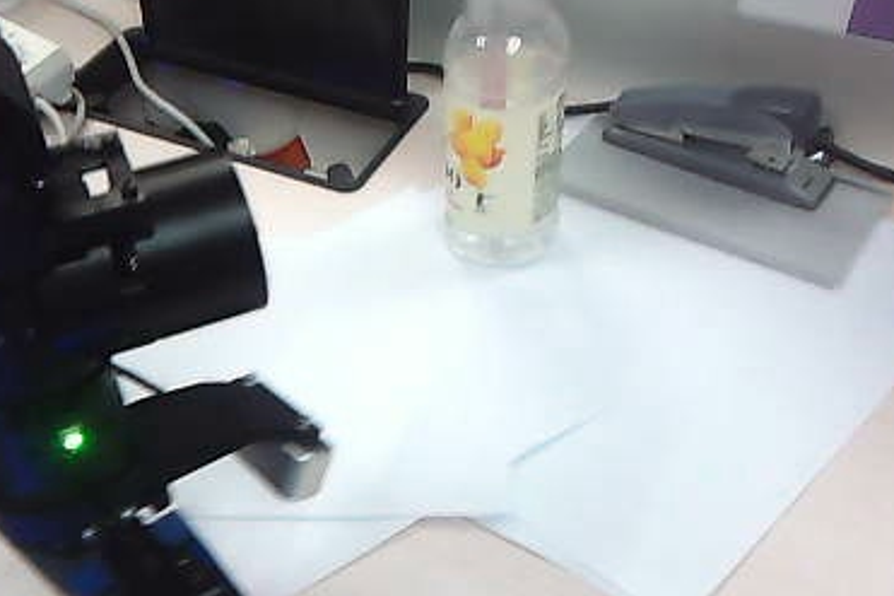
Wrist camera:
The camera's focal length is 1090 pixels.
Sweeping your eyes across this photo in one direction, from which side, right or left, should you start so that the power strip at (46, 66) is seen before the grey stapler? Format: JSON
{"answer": "left"}

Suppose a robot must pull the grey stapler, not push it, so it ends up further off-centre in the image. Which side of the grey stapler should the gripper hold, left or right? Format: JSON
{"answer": "right"}

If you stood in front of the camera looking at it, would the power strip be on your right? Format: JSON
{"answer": "yes"}

